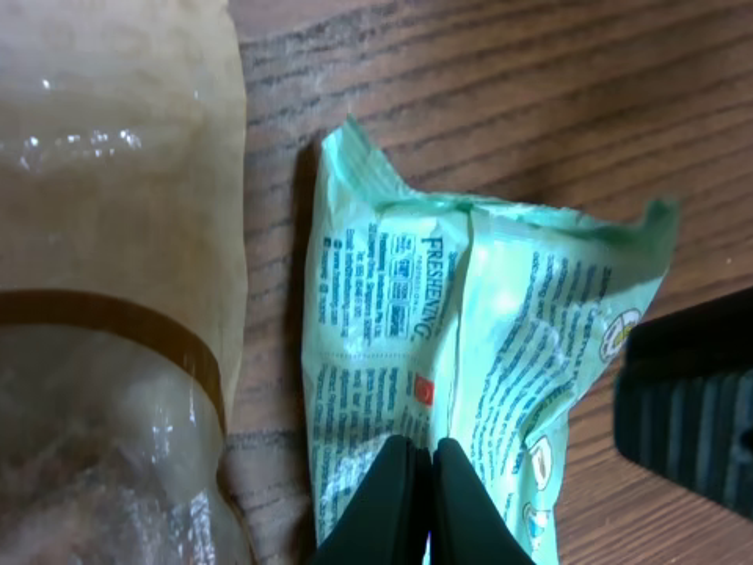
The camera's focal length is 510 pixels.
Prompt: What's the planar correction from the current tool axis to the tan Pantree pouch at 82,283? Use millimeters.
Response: Left by 57 mm / up by 34 mm

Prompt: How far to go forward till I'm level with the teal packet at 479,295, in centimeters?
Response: 1.1 cm

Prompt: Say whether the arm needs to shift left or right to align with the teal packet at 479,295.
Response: Right

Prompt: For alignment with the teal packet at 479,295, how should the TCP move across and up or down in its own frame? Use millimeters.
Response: Right by 11 mm / up by 30 mm

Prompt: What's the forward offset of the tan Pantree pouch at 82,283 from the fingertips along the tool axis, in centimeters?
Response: 0.7 cm

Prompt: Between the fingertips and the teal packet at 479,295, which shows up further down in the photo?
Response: The fingertips

